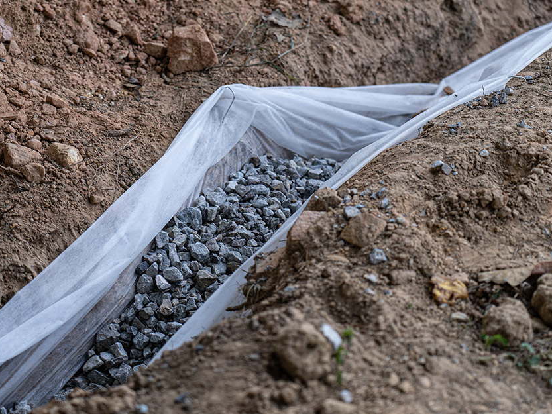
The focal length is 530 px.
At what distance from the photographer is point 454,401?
1733 mm

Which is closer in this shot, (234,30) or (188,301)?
(188,301)

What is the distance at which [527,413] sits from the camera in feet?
5.82

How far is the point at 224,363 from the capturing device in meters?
1.77

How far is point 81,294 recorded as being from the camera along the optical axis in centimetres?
249

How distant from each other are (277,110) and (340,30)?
1176 mm

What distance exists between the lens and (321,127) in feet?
11.6

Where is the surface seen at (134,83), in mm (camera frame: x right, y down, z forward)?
(-929, -815, 3501)

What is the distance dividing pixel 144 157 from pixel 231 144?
523 millimetres

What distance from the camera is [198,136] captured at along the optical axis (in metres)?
3.10

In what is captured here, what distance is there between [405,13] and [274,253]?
9.59 ft

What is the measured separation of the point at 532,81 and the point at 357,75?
1.33 m

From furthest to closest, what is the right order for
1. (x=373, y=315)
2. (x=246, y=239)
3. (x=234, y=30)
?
(x=234, y=30)
(x=246, y=239)
(x=373, y=315)

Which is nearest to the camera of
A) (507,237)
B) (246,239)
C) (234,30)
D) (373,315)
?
(373,315)

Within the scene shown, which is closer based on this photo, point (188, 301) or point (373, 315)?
point (373, 315)

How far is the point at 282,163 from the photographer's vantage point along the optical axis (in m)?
3.43

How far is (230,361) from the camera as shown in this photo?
1.78m

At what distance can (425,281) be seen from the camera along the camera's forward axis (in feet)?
6.93

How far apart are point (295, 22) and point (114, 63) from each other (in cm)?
140

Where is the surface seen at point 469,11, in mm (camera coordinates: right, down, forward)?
(1750, -1770, 4865)

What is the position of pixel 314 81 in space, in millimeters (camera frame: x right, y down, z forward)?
(285, -934, 3970)

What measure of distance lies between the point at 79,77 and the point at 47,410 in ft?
7.46

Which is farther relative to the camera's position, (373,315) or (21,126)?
(21,126)
